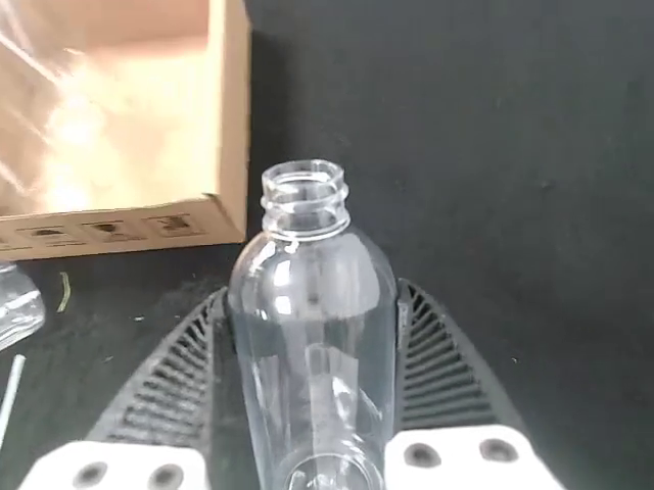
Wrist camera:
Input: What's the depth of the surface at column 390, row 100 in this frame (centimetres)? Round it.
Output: 27
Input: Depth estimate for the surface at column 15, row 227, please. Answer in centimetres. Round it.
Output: 22
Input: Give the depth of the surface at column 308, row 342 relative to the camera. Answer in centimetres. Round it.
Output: 11
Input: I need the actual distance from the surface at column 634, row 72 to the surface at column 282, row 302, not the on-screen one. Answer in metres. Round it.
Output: 0.25
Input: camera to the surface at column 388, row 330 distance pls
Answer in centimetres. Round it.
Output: 12
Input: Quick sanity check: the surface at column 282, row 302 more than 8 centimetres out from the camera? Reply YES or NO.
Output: YES.
